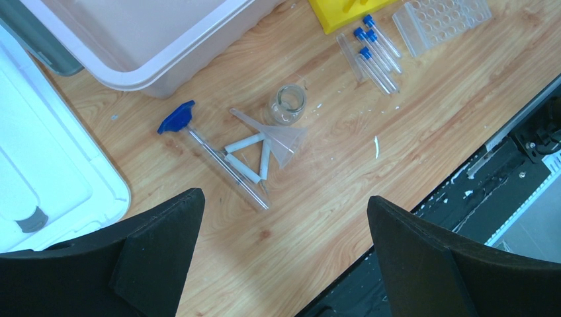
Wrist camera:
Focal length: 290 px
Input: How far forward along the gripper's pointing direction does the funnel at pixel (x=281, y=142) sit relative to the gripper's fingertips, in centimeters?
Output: roughly 18.1 centimeters
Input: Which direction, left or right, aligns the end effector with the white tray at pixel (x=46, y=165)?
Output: left
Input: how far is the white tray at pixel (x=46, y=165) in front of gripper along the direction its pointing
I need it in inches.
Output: roughly 5.0 inches
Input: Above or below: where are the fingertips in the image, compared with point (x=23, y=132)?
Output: below
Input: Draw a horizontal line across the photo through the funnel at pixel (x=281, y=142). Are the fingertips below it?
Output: yes
